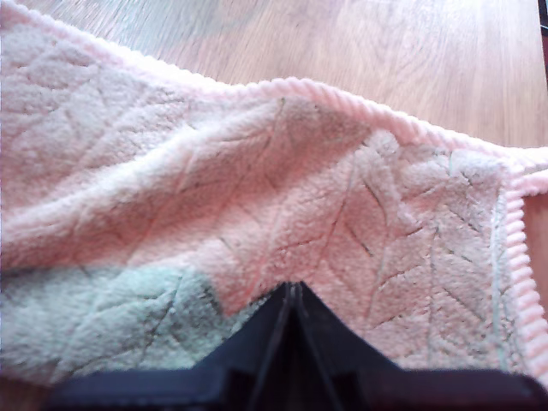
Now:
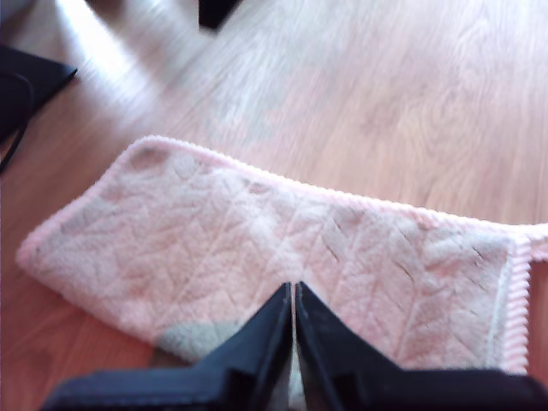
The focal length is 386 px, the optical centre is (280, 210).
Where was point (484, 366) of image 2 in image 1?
[493, 331]
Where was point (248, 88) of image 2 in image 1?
out of view
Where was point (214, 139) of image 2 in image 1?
[63, 8]
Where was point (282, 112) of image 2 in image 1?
out of view
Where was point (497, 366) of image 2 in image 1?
[506, 332]
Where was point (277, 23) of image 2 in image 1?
out of view
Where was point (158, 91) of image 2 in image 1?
out of view
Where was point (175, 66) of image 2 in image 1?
out of view
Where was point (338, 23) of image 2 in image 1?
out of view
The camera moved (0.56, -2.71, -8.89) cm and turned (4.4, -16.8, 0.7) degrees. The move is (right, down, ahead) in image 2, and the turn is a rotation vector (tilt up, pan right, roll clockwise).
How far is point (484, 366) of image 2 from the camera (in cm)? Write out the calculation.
In image 1: (493, 331)
Lens distortion: small
Corrected for the turn = (493, 331) rotated by (-4.4, 16.8, -0.7) degrees = (689, 397)
Shift in x = 689 - 484 = 205 px
Pixels from centre = 689 - 280 = 409 px
Depth = (focal length * move right - pixels from centre * move ahead) / shift = (386 * 0.56 - 409 * (-8.89)) / 205 = (216.16 - (-3636.01)) / 205 = 3852.17 / 205 = 18.8 cm
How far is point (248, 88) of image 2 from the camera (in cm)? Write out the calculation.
In image 1: out of view, so can't triangulate
Depth ≈ 34.7 cm
